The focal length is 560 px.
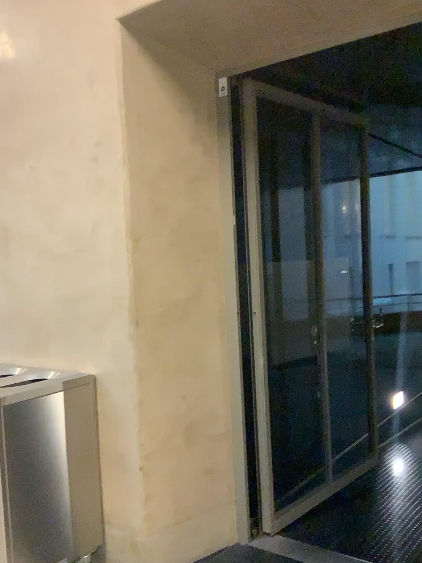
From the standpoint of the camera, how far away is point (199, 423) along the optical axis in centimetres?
292

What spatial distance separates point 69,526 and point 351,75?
3.18m

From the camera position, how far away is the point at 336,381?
3.85 metres

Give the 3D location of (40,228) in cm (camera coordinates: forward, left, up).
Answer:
(300, 91, 29)

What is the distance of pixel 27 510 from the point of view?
8.14 ft

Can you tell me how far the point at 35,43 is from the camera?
294 centimetres

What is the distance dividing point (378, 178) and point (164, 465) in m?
2.53

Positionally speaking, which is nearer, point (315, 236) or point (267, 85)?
point (267, 85)

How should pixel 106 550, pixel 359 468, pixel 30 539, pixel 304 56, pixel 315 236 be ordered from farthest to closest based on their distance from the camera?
pixel 359 468, pixel 315 236, pixel 304 56, pixel 106 550, pixel 30 539

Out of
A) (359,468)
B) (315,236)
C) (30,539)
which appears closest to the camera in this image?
(30,539)

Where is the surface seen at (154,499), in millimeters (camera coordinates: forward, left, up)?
(2739, 281, -1081)

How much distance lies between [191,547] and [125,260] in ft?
5.05

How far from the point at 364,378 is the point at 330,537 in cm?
134

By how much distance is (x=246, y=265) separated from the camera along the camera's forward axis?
3078mm

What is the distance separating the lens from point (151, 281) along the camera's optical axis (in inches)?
108

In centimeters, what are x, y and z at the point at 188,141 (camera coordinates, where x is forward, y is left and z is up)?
(289, 12, 72)

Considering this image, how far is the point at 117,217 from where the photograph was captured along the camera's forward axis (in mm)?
2629

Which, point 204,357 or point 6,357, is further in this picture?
point 6,357

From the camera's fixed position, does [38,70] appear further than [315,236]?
No

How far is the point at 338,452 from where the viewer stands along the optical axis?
3.86 m

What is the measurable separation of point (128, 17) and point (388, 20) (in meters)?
1.14

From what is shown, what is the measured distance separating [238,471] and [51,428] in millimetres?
1054

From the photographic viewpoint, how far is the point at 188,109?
289 centimetres
